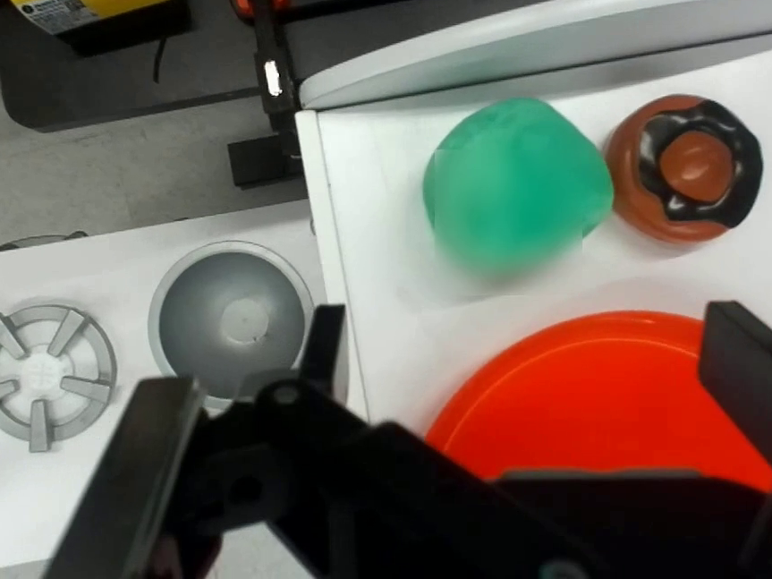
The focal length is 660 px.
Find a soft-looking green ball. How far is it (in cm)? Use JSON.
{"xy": [519, 182], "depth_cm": 21.9}
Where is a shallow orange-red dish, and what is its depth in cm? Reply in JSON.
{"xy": [586, 401], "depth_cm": 27.0}
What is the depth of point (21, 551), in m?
0.641
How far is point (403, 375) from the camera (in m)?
0.273
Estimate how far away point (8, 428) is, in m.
0.634
